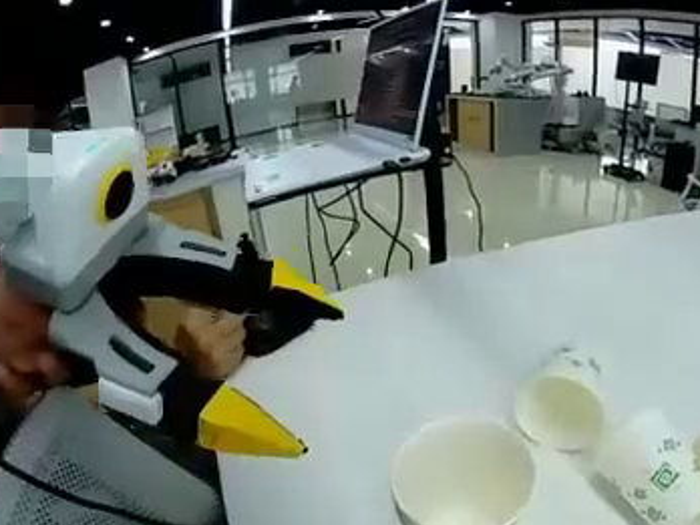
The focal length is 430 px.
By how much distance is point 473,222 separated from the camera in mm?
2695

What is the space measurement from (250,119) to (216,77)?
35.02 inches

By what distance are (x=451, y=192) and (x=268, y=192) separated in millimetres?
2982

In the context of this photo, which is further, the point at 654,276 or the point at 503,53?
the point at 503,53

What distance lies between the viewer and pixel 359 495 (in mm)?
283

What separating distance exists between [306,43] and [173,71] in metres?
1.989

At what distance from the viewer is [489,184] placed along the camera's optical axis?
348.8cm

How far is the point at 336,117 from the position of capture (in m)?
5.942

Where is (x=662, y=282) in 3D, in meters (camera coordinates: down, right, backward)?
(0.010, 0.453, -0.498)

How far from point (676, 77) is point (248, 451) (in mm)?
5682

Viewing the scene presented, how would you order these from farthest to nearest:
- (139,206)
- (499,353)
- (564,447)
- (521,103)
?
1. (521,103)
2. (499,353)
3. (564,447)
4. (139,206)

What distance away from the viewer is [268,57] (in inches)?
225.86

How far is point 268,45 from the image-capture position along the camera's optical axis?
5667mm

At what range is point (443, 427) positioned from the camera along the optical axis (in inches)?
8.19

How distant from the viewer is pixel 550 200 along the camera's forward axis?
9.929 feet

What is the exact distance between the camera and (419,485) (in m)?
0.186

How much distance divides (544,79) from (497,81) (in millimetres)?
573

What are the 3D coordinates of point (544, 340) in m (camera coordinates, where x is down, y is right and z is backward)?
(0.081, 0.209, -0.417)

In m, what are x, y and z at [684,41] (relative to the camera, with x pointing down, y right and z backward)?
(-2.956, 3.679, -3.358)

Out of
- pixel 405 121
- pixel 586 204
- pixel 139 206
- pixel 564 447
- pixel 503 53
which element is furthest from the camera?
pixel 503 53

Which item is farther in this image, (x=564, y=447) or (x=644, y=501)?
(x=564, y=447)

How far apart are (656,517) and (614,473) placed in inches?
1.83

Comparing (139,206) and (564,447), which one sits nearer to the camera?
(139,206)
